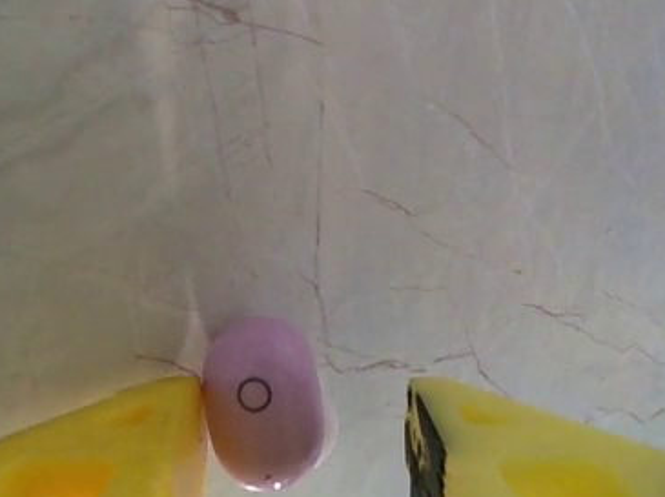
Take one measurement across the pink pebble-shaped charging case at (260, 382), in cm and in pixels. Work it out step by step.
Actual size: about 2.2 cm
Endpoints: (251, 317), (276, 488)
Size in pixels = sqrt((276 - 251)^2 + (488 - 317)^2) = 173 px
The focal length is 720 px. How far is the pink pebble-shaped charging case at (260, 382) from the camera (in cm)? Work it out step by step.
Distance from the camera = focal length * actual size / size in pixels = 720 * 2.2 / 173 = 9.2 cm
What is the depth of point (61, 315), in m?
0.083
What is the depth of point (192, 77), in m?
0.084
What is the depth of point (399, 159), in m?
0.108
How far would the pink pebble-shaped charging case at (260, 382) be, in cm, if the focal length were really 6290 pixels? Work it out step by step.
Distance from the camera = focal length * actual size / size in pixels = 6290 * 2.2 / 173 = 80.0 cm
